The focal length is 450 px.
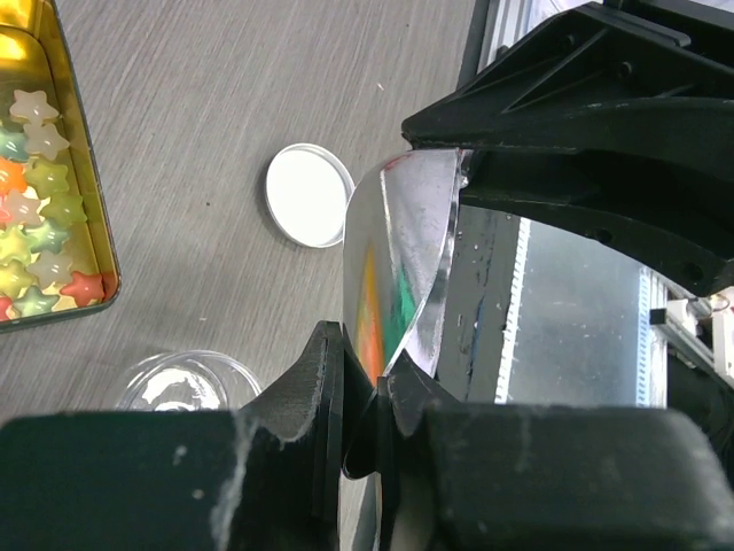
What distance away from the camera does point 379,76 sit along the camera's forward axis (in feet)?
1.452

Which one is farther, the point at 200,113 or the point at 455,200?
the point at 200,113

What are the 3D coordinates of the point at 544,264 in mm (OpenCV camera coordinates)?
(230, -17, 587)

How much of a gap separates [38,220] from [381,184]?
0.212 metres

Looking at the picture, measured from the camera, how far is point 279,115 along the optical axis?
14.27 inches

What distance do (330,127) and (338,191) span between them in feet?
0.189

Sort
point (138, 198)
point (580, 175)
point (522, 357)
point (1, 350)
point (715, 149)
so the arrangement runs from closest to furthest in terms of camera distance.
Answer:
point (715, 149) → point (580, 175) → point (1, 350) → point (138, 198) → point (522, 357)

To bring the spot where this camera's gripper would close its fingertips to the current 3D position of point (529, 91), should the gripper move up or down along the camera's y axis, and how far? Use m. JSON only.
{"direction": "up", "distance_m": 0.083}

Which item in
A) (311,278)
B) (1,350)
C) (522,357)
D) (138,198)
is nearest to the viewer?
(1,350)

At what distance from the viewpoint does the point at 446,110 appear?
163 mm

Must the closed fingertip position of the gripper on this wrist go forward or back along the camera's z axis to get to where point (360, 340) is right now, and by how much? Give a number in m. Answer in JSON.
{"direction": "back", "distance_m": 0.034}

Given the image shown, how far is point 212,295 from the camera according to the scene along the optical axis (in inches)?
12.16

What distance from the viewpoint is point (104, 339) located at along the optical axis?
0.869 feet

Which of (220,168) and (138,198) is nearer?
(138,198)

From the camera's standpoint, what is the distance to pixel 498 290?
512 mm

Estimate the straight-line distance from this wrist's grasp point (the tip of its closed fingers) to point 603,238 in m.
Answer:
0.106

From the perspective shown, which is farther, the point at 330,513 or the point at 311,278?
the point at 311,278

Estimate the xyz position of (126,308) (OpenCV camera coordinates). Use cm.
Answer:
(-14.8, 1.9, 27.5)

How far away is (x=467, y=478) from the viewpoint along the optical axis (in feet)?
0.102

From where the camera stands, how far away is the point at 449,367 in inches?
17.58

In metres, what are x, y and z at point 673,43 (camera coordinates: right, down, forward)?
(0.095, -0.073, 0.138)

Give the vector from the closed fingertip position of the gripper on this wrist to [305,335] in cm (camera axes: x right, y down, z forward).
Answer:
(-4.5, 2.7, 20.2)

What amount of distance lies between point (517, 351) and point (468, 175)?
0.395 meters

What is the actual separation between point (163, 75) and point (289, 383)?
0.972 feet

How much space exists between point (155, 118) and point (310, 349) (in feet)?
0.845

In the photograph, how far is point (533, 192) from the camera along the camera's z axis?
17.1 cm

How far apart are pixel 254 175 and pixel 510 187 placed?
224 mm
